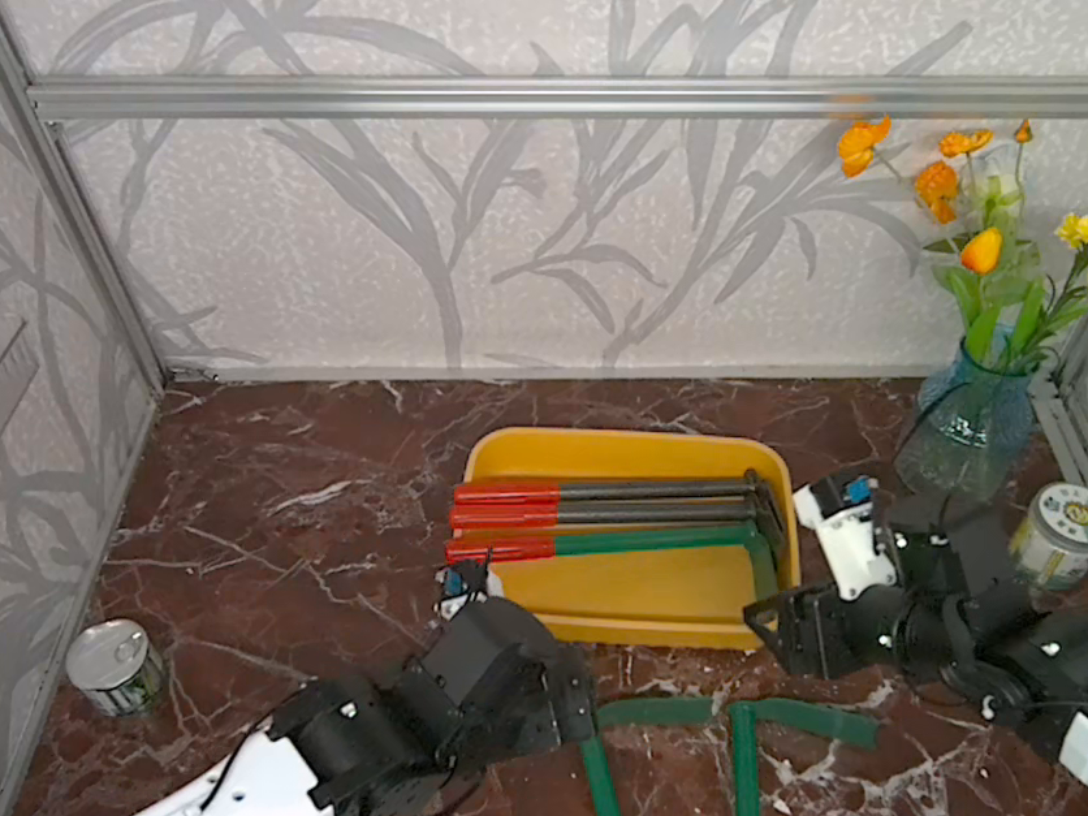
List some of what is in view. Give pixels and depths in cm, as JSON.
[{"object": "artificial flower bouquet", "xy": [1011, 302], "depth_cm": 96.6}, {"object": "blue glass vase", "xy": [968, 430], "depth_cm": 101.9}, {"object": "tin can", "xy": [112, 661], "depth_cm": 91.9}, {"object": "small labelled glass jar", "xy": [1058, 538], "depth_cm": 97.6}]
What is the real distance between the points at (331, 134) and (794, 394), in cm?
63.2
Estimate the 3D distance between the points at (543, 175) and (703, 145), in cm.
17.7
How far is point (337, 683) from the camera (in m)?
0.553
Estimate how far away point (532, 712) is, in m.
0.681
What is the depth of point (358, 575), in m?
1.050
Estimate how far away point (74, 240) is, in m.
1.067
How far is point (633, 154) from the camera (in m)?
1.044
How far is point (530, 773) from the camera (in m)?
0.904
